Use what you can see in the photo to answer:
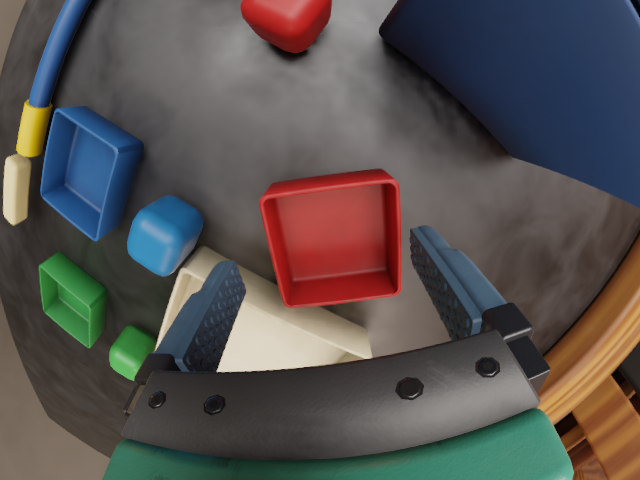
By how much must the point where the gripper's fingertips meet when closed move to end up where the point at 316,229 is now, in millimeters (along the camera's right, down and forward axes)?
(-4, -16, 49)

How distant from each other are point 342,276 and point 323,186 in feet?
0.234

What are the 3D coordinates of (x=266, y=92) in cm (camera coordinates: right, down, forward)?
(-3.0, -8.2, 13.8)

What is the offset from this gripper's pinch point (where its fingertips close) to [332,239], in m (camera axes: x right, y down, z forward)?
(0.006, -0.010, 0.052)

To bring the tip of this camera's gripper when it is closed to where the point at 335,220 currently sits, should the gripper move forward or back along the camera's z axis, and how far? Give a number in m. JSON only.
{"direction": "forward", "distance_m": 0.046}

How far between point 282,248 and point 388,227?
65 millimetres

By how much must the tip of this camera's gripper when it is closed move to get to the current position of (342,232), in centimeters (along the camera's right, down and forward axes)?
(1.2, -1.4, 5.0)

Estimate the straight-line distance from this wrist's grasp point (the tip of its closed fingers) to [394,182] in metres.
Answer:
0.052

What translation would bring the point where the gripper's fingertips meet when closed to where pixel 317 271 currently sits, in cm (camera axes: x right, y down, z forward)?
(-0.3, 1.1, 6.1)

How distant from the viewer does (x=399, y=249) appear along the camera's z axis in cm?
14.5

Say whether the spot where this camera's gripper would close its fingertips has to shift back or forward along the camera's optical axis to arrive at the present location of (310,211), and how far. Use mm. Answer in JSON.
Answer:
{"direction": "forward", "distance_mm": 44}

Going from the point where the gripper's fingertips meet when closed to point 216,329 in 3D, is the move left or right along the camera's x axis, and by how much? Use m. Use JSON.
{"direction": "left", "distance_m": 0.038}

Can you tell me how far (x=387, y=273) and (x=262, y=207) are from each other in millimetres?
91

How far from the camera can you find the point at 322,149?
0.500 ft

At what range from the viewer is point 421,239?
102 mm

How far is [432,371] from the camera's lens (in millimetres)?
42

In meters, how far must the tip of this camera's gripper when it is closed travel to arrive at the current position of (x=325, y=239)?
0.053

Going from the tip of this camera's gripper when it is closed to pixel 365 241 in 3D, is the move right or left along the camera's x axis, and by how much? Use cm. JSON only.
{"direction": "right", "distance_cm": 2.7}

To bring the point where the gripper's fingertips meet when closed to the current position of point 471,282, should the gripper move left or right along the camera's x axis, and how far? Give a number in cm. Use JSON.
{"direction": "right", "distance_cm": 4.2}

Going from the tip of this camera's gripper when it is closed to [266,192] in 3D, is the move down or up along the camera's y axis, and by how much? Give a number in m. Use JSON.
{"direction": "up", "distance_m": 0.034}
